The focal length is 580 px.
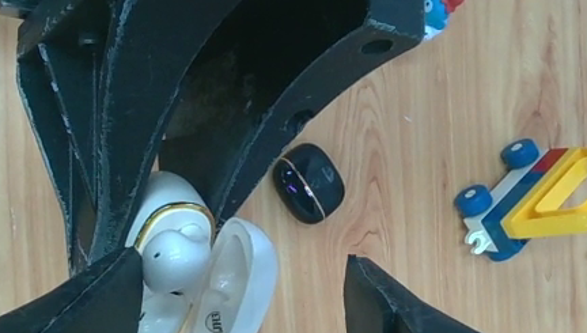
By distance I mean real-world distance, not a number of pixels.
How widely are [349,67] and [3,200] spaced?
26.9 centimetres

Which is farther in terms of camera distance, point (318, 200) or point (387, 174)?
point (387, 174)

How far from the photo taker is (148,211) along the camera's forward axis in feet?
0.508

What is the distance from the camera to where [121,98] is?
13.1cm

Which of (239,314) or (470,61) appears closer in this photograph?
(239,314)

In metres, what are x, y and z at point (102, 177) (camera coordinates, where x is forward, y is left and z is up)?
(0.146, 0.049, -0.003)

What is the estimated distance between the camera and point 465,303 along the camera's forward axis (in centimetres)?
48.7

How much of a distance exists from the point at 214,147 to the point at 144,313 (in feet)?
0.167

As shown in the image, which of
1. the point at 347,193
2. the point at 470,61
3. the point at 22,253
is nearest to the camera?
the point at 22,253

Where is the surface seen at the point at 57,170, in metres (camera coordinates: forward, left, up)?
(0.176, 0.073, -0.001)

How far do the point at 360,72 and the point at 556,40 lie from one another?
0.461 m

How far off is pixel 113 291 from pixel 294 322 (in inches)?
12.42

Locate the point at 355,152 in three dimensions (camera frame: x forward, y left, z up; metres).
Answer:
(0.445, -0.046, 0.010)

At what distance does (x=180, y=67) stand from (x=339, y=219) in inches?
12.53

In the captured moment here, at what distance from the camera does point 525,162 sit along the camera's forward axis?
1.616 feet

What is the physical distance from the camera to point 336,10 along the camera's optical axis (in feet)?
0.452

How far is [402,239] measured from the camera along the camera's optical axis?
0.461m

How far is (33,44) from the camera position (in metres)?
0.159

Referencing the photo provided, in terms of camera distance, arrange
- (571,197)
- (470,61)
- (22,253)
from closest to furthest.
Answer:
(22,253) < (470,61) < (571,197)

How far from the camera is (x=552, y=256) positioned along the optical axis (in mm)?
533

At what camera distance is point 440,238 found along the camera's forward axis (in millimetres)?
478

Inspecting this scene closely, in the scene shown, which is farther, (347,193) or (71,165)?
(347,193)

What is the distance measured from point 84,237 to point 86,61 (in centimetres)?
5.1
